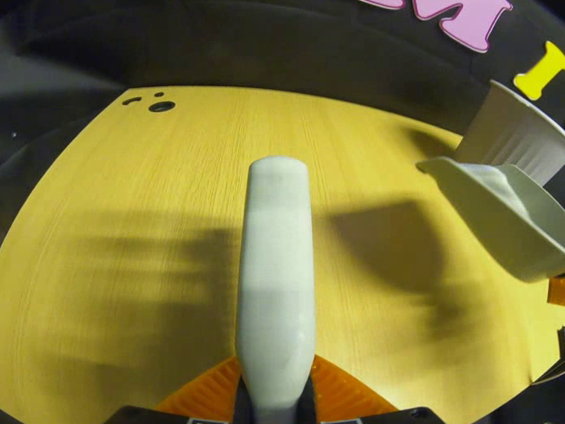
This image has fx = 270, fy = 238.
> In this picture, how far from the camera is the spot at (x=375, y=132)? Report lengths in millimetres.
470 mm
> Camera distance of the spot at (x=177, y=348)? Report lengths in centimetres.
16.8 cm
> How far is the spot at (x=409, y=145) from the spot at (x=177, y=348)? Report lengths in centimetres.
52.7 cm
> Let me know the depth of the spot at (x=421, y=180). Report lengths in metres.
0.387 m
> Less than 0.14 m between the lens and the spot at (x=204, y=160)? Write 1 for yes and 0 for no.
0
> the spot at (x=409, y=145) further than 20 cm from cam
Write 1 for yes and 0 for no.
1
